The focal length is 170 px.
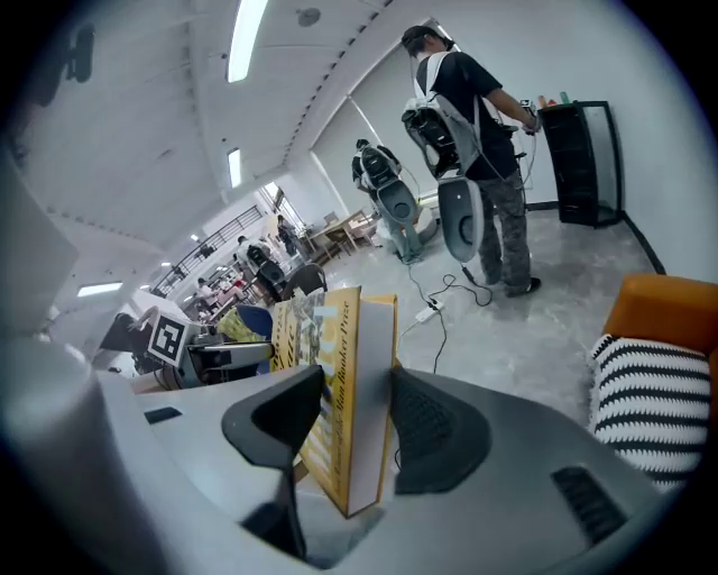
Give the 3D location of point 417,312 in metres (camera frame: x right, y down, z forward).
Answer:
(0.467, 0.211, 1.297)

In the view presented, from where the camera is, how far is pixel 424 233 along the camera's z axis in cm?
213.9

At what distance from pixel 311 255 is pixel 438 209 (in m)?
3.65

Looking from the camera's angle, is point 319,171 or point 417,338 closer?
point 417,338

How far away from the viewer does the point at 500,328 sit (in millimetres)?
802

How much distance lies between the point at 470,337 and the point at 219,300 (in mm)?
5093

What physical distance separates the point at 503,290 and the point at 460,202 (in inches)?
27.11

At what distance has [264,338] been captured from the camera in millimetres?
1239

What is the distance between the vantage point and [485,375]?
0.67 meters

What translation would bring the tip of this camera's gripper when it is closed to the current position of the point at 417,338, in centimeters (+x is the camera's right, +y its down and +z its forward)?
(41.2, 30.7, 99.9)

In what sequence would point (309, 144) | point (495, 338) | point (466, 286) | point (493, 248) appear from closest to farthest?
point (495, 338)
point (493, 248)
point (466, 286)
point (309, 144)

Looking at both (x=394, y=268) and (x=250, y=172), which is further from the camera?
(x=250, y=172)

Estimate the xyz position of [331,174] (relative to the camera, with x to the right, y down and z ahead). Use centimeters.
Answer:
(-63.7, -259.8, 352.5)

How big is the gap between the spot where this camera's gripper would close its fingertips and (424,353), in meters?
1.04

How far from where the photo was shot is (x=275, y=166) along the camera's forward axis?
3.79 metres

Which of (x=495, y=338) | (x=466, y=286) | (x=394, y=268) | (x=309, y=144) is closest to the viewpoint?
(x=495, y=338)

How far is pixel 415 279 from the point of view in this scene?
168.1cm

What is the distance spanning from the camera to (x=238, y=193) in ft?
11.04

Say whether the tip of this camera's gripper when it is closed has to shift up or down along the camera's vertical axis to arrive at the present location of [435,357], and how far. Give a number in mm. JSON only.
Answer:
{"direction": "down", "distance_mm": 373}

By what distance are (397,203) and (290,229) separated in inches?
139.89

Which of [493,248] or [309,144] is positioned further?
[309,144]

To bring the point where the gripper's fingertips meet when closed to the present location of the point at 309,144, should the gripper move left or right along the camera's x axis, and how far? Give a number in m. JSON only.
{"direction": "left", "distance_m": 1.104}

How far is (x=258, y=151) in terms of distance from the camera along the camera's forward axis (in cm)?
260.1

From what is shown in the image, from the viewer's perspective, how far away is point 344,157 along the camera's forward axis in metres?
2.93

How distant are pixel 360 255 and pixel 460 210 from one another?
8.448 ft

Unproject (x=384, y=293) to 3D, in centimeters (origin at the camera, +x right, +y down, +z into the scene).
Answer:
(27.0, 8.1, 179.1)

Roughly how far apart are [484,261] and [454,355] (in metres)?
0.68
